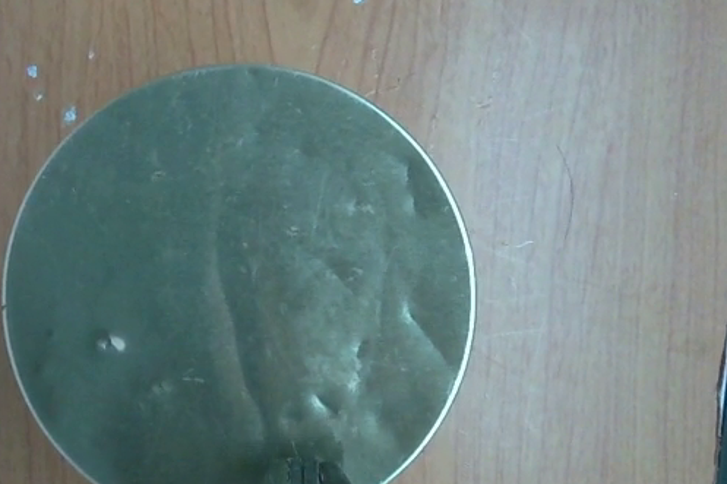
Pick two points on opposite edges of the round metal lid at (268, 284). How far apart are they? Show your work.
Physical span: about 8.1 cm
Endpoints: (7, 345), (466, 238)
Apparent span = sqrt((466 - 7)^2 + (345 - 238)^2) = 471 px
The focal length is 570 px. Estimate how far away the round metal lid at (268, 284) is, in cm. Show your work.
Depth = focal length * physical span / apparent span = 570 * 8.1 / 471 = 9.8 cm
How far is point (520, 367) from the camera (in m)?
0.170
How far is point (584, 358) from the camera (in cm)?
17.0
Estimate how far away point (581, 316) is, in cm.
16.9
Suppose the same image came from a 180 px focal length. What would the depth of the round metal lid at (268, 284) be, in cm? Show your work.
Depth = focal length * physical span / apparent span = 180 * 8.1 / 471 = 3.1 cm
